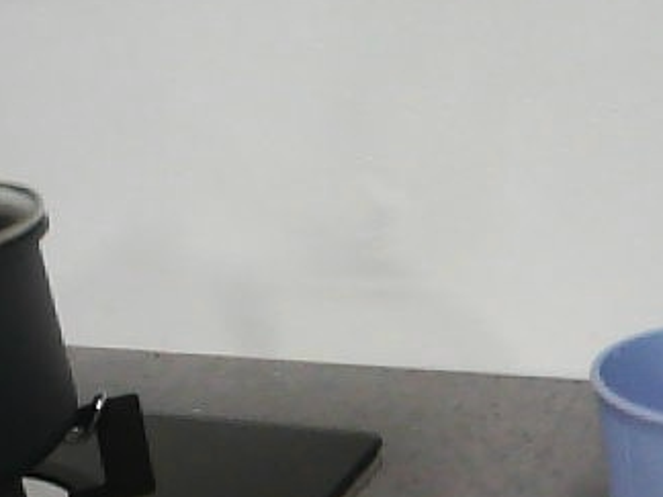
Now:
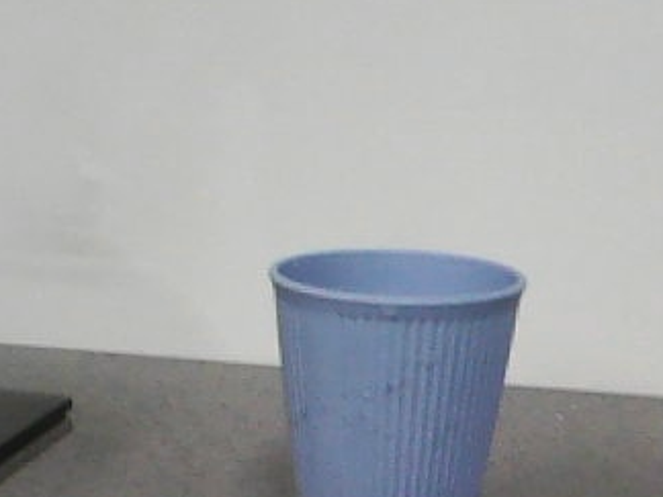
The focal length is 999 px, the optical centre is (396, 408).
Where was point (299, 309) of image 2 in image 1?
[629, 427]
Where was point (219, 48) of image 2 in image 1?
[508, 61]
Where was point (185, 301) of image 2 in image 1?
[478, 318]
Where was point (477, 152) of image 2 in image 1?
out of view
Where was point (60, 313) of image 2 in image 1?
[360, 334]
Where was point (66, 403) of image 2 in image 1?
[377, 443]
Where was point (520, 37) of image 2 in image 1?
out of view
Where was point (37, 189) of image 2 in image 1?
[334, 217]
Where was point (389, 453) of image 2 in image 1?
out of view
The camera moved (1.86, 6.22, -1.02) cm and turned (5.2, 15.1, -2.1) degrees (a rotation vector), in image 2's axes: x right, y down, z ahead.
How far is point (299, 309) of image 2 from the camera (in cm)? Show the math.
Match in image 1: (629, 427)
Lens distortion: small
With the camera's turn undone = (629, 427) rotated by (-5.2, -15.1, 2.1) degrees = (360, 521)
Disparity in y = 521 - 309 = 212 px
Pixels from centre = 521 - 408 = 113 px
Depth = (focal length * move down - pixels from centre * move ahead) / disparity = (999 * 6.22 - 113 * (-1.02)) / 212 = (6213.78 - (-115.26)) / 212 = 6329.04 / 212 = 29.9 cm
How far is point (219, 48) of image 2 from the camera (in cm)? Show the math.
Match in image 1: (508, 61)
Lens distortion: small
With the camera's turn undone = (508, 61) rotated by (-5.2, -15.1, 2.1) degrees = (254, 158)
Disparity in y = 158 - 48 = 110 px
Pixels from centre = 158 - 408 = -250 px
Depth = (focal length * move down - pixels from centre * move ahead) / disparity = (999 * 6.22 - (-250) * (-1.02)) / 110 = (6213.78 - 255) / 110 = 5958.78 / 110 = 54.2 cm
